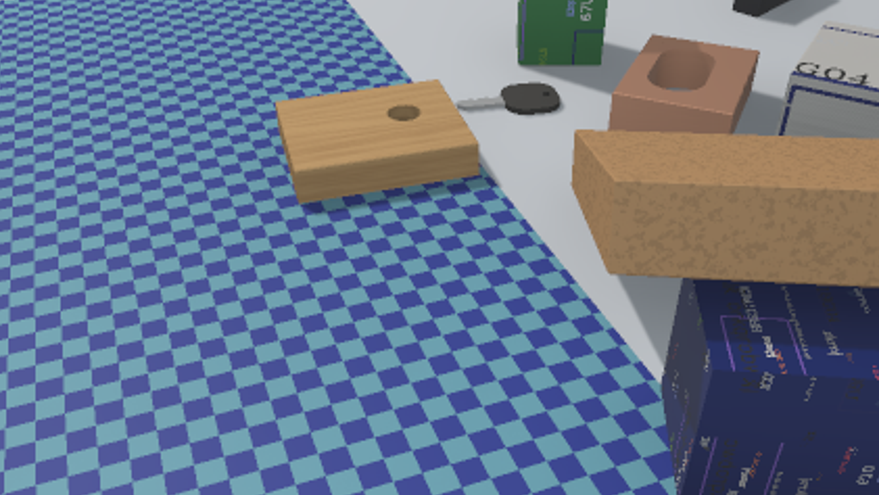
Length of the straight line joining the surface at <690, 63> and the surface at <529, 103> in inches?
3.1 in

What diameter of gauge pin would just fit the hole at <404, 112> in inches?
0.6 in

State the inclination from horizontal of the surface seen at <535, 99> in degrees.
2 degrees

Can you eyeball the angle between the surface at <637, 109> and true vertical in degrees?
1 degree

